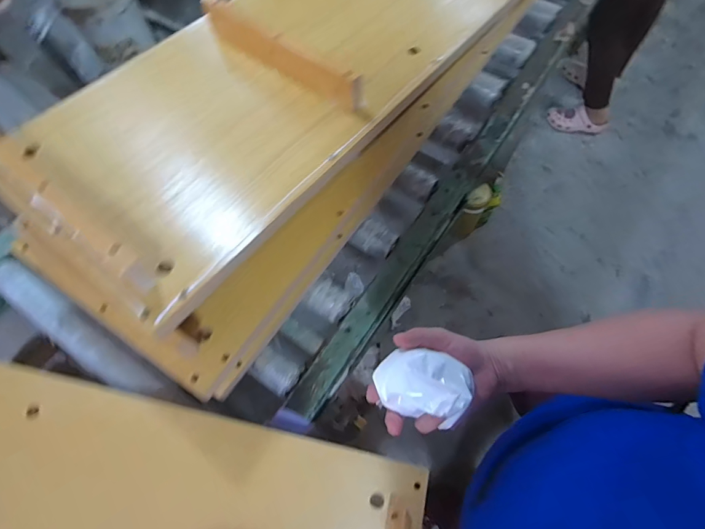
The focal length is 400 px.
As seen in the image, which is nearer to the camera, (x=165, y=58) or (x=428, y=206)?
(x=165, y=58)

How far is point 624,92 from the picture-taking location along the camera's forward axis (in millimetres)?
1728

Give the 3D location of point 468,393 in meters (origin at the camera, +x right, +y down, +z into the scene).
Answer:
(0.108, 0.120, 0.369)

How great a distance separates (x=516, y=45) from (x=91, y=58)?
2.00 metres

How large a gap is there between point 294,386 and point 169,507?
0.25 meters

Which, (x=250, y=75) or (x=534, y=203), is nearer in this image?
(x=250, y=75)

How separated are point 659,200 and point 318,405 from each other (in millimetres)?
1651

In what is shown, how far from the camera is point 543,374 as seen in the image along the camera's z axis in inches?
15.66

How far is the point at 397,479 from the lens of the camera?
550mm

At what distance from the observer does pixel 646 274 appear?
145.2 cm

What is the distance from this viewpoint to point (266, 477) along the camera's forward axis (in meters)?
0.56

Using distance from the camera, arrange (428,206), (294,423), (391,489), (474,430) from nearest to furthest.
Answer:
1. (391,489)
2. (294,423)
3. (428,206)
4. (474,430)

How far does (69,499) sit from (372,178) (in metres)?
0.69

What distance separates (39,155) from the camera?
53.8 centimetres

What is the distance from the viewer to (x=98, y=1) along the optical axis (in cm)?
162.0

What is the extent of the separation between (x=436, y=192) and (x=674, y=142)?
1.55m

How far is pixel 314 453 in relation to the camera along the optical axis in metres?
0.58

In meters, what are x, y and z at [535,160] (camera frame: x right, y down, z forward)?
(0.765, -0.432, 1.663)

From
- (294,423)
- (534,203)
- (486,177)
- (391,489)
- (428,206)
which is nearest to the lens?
(391,489)

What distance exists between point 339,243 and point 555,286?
1089 millimetres

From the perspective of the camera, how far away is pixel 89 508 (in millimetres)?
589

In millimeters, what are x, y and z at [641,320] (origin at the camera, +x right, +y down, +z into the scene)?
(264, 51, 365)
